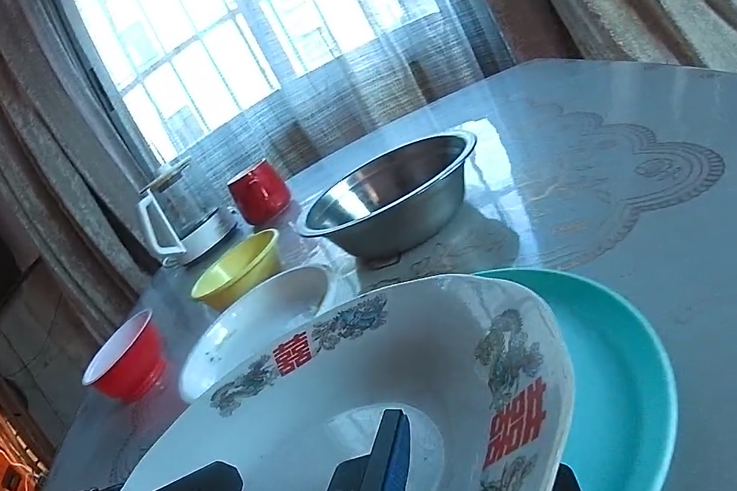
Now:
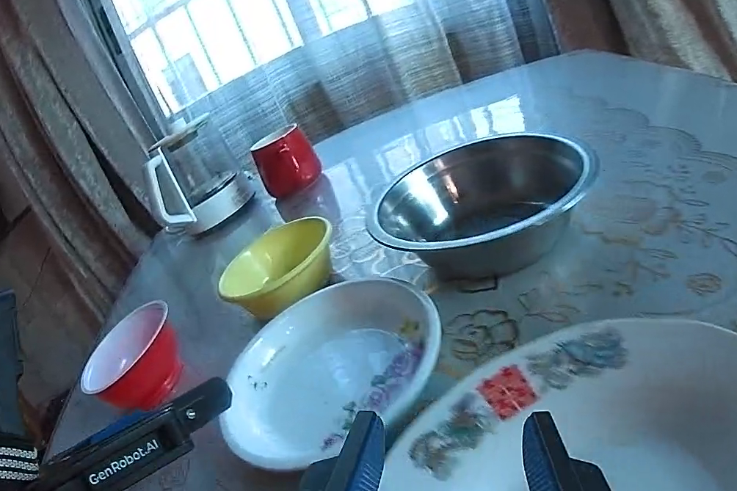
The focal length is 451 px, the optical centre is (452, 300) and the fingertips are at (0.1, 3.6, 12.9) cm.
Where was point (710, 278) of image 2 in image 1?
[576, 224]
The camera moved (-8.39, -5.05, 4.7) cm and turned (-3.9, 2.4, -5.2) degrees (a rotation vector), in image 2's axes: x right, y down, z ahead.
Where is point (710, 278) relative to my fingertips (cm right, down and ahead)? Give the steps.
In image 1: (576, 224)
Lens distortion: too large to triangulate
Estimated depth ≈ 24.7 cm
Right of the camera ≈ 16.1 cm
Down from the camera ≈ -1.4 cm
Offset = (right, down, depth) − fingertips = (16.1, -1.4, 24.7) − (0.1, 3.6, 12.9) = (16.0, -5.0, 11.8) cm
Between the fingers? no
